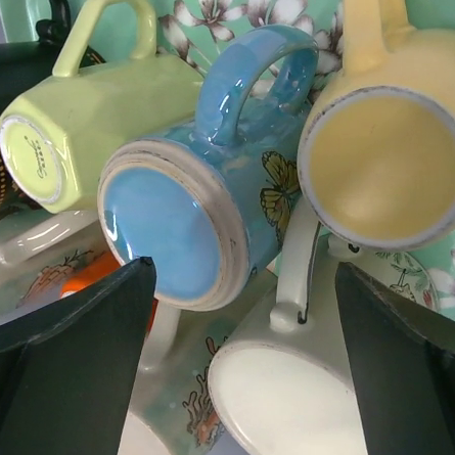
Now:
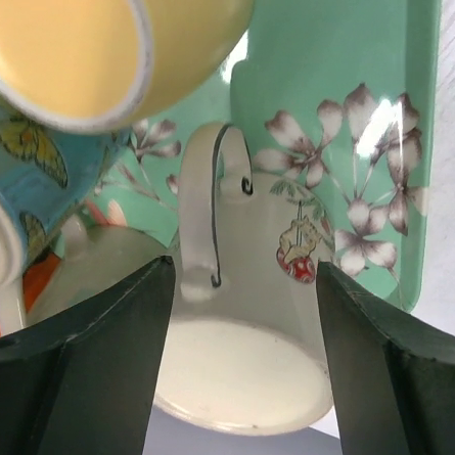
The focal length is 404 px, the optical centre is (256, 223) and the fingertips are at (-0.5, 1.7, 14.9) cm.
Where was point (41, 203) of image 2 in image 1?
[263, 260]
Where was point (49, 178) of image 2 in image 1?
[276, 242]
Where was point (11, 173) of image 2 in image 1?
[261, 236]
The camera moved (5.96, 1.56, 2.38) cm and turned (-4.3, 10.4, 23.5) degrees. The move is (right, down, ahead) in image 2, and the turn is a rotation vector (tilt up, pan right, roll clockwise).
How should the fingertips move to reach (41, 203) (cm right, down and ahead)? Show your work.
In image 1: (263, 260)
Lens distortion: small
Without the rotation = (263, 260) rotated by (4.3, -10.4, -23.5) degrees = (199, 240)
Parallax in x = 199 - 41 = 158 px
Pixels from centre = 199 - 256 = -57 px
Depth = (focal length · move right - pixels from centre · move ahead) / parallax = (404 · 5.96 - (-57) · 2.38) / 158 = (2407.84 - (-135.66)) / 158 = 2543.5 / 158 = 16.1 cm
Right of the camera = (x - centre x) · depth / focal length = (41 - 256) · 16.1 / 404 = -8.6 cm
Down from the camera = (y - centre y) · depth / focal length = (203 - 223) · 16.1 / 404 = -0.8 cm
From the fingertips = (right, down, depth) - fingertips = (-8.6, -0.8, 16.1) - (-0.5, 1.7, 14.9) = (-8.1, -2.5, 1.2) cm
Would the fingertips close on that exact spot? no
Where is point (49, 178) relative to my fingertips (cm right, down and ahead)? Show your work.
In image 1: (276, 242)
Lens distortion: small
Without the rotation = (276, 242) rotated by (4.3, -10.4, -23.5) degrees = (204, 218)
Parallax in x = 204 - 49 = 155 px
Pixels from centre = 204 - 256 = -52 px
Depth = (focal length · move right - pixels from centre · move ahead) / parallax = (404 · 5.96 - (-52) · 2.38) / 155 = (2407.84 - (-123.76)) / 155 = 2531.6 / 155 = 16.3 cm
Right of the camera = (x - centre x) · depth / focal length = (49 - 256) · 16.3 / 404 = -8.4 cm
Down from the camera = (y - centre y) · depth / focal length = (178 - 223) · 16.3 / 404 = -1.8 cm
From the fingertips = (right, down, depth) - fingertips = (-8.4, -1.8, 16.3) - (-0.5, 1.7, 14.9) = (-7.9, -3.5, 1.4) cm
Would the fingertips close on that exact spot? no
